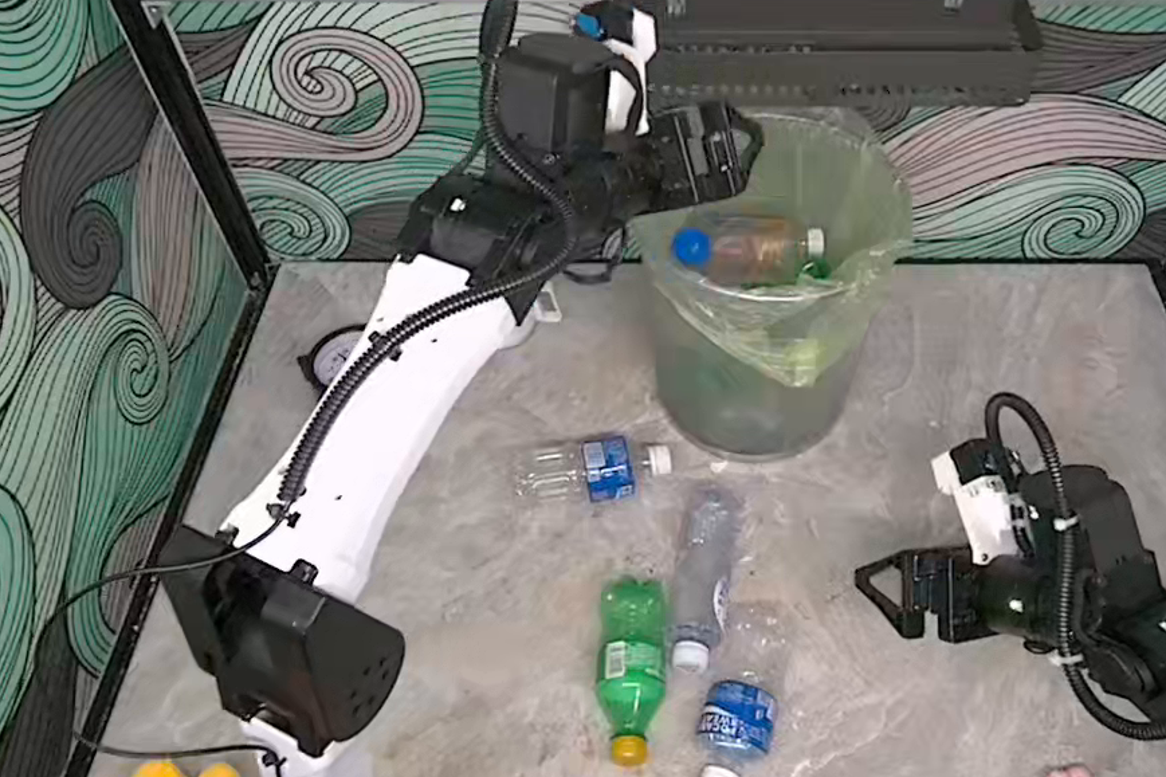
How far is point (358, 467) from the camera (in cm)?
48.4
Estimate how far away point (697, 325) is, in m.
0.879
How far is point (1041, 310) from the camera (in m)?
1.188
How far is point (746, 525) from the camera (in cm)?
100.1
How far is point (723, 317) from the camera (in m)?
0.843
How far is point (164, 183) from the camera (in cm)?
106.8
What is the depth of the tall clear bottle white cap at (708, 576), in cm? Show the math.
True span ≈ 18.9 cm
Opposite edges: (696, 669), (721, 483)
Apparent span = √((721 - 696)² + (669 - 483)²) = 188 px
Focal length ≈ 980 px
Depth = focal length · true span / apparent span = 980 · 18.9 / 188 = 98.5 cm
